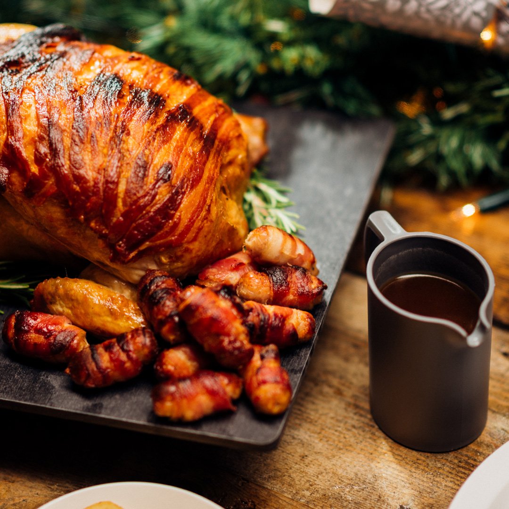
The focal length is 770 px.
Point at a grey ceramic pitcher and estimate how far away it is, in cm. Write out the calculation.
Location: (425, 347)
Edges: (387, 212), (439, 451)
Span in the image = sqrt((439 - 387)^2 + (451 - 212)^2) = 245 px
Physical span: about 13.5 cm
Distance from the camera = focal length * physical span / span in the image = 770 * 13.5 / 245 = 42.4 cm
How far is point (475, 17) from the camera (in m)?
0.577
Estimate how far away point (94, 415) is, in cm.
41.8
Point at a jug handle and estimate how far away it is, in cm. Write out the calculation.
Location: (380, 231)
Edges: (364, 260), (391, 216)
Span in the image = sqrt((391 - 364)^2 + (260 - 216)^2) = 52 px
Physical span: about 3.0 cm
Distance from the camera = focal length * physical span / span in the image = 770 * 3.0 / 52 = 44.4 cm
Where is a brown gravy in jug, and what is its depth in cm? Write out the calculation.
Location: (434, 298)
Edges: (384, 284), (478, 310)
Span in the image = sqrt((478 - 384)^2 + (310 - 284)^2) = 98 px
Physical span: about 5.4 cm
Distance from the camera = focal length * physical span / span in the image = 770 * 5.4 / 98 = 42.4 cm
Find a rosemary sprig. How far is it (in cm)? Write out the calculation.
Location: (268, 204)
Edges: (249, 180), (293, 233)
Span in the image = sqrt((293 - 249)^2 + (233 - 180)^2) = 69 px
Physical span: about 4.8 cm
Distance from the camera = focal length * physical span / span in the image = 770 * 4.8 / 69 = 53.6 cm
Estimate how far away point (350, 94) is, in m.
0.675
